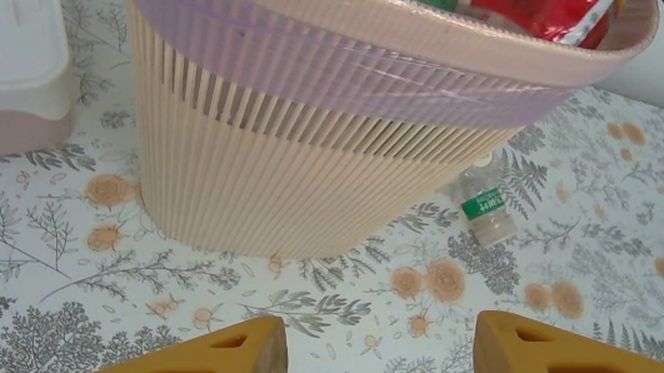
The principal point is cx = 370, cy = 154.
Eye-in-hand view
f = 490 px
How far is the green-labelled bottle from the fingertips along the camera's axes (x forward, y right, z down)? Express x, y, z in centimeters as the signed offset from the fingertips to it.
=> (38.3, 11.0, 1.4)
